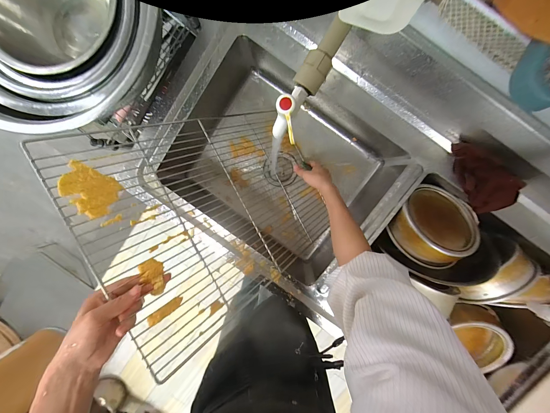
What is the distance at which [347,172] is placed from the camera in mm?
763

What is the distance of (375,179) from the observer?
2.381ft

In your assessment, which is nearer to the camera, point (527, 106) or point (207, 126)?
point (527, 106)

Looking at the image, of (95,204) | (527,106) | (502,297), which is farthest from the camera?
(502,297)

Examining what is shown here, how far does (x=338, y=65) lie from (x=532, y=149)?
1.338 ft

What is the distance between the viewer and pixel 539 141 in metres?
0.414

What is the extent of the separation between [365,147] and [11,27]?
0.875m

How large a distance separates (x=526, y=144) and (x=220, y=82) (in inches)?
26.86

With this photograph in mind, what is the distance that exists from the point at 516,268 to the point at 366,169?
0.422 meters

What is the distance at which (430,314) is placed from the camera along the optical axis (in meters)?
0.302

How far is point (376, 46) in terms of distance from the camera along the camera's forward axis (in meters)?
0.481

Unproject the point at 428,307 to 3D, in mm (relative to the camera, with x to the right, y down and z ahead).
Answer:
(199, 131, 310)

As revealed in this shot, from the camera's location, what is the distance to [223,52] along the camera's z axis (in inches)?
21.95

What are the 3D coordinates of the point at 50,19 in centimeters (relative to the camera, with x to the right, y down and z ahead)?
(-49.1, -41.0, 52.4)

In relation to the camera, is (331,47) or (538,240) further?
(538,240)

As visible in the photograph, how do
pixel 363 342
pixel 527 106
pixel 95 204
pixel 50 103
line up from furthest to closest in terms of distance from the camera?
pixel 50 103 → pixel 95 204 → pixel 363 342 → pixel 527 106

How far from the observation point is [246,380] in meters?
0.461

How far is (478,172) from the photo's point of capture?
52.3 cm

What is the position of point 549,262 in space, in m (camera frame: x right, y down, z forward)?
(0.668, 0.136, 0.584)

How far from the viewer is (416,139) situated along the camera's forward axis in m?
0.555

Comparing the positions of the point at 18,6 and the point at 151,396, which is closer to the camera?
the point at 18,6

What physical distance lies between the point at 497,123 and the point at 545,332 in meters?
0.516

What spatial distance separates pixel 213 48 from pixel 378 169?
1.813 ft
